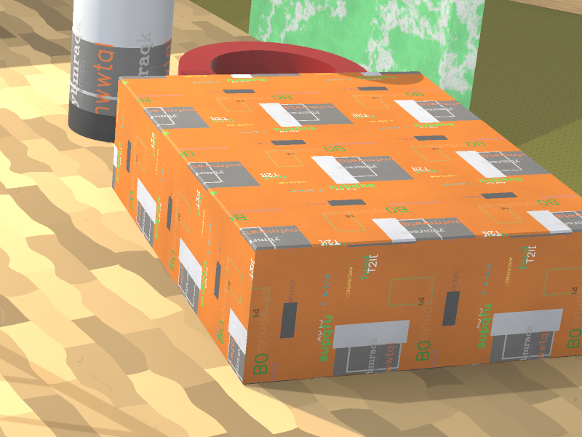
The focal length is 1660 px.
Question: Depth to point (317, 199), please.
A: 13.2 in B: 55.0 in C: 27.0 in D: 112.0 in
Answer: C

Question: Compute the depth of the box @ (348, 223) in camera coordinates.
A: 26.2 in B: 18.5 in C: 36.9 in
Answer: A

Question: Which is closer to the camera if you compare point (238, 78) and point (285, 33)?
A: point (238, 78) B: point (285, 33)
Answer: A

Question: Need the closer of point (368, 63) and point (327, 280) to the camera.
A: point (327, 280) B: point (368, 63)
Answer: A

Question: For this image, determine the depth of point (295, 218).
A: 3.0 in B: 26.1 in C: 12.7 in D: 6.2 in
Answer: B

